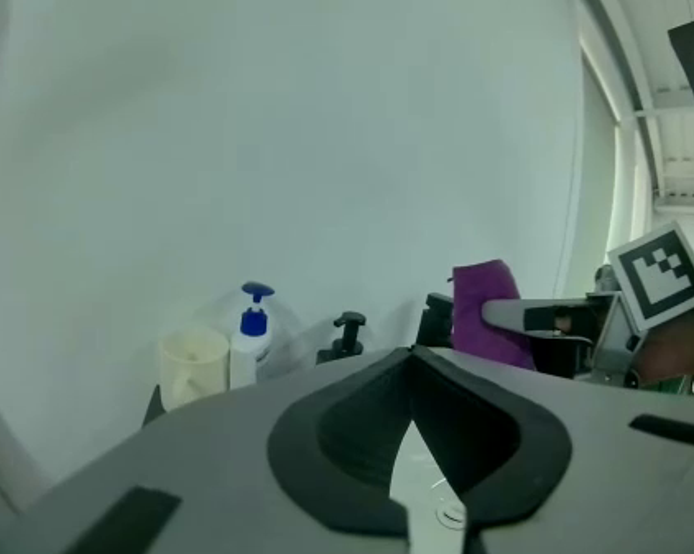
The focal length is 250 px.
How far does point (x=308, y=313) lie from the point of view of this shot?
About 38.0 cm.

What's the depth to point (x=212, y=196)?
29.0 cm, roughly.

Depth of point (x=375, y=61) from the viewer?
Roughly 29.8 cm from the viewpoint.

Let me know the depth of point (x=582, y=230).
110.8 cm or so.

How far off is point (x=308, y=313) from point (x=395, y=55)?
44.2 cm or so.

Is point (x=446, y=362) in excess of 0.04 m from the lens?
yes

